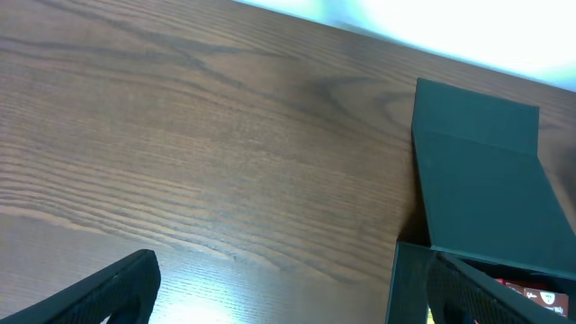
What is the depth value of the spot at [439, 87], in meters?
approximately 0.439 m

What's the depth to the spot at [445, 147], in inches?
approximately 16.1 in

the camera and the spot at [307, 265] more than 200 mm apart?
yes

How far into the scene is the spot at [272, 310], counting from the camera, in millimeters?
approximately 364 mm

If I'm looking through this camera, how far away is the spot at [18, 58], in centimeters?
approximately 38.0 cm

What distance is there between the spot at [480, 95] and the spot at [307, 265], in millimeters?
approximately 364 mm

